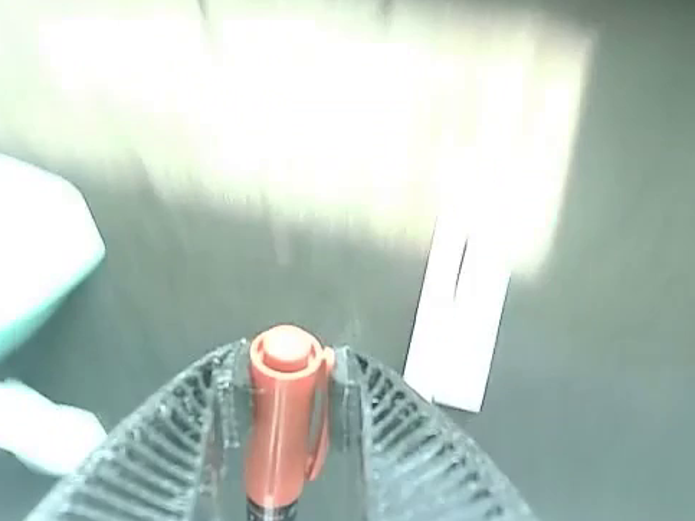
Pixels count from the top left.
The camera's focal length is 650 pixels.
### Estimate the extra distance from the camera to the spot at pixel (x=53, y=307) compared with the red cap at (x=284, y=419). I need it in centimeters. No need to be exact. Leave out the unit.
13

### How much distance separates the camera from the spot at pixel (x=602, y=520)? I need it in centimeters. No need to be exact. Leave out the unit.
29

### How far is the spot at pixel (x=602, y=520) away from the red cap at (x=284, y=419)? I need it in centimeters. No need to be exact. Leave out the unit.
21

### How far from the camera would you say the spot at pixel (x=577, y=465) is? I need it in centimeters. No need to be exact. Leave out the unit.
29

### Looking at this photo, what's the depth of the spot at pixel (x=453, y=65)? I need it in centimeters. No need to be exact. Leave out the unit.
31

### From this vantage point, how far off is the spot at pixel (x=288, y=274)? I need it in centimeters. No need to be exact. Leave out the unit.
28

### For this image, is the spot at pixel (x=682, y=72) less than 20cm away from the camera? True or false?
False.

### Guess how far the spot at pixel (x=324, y=508) is from the lens. I need it in centimeters. No need to be exact. Leave out the unit.
26

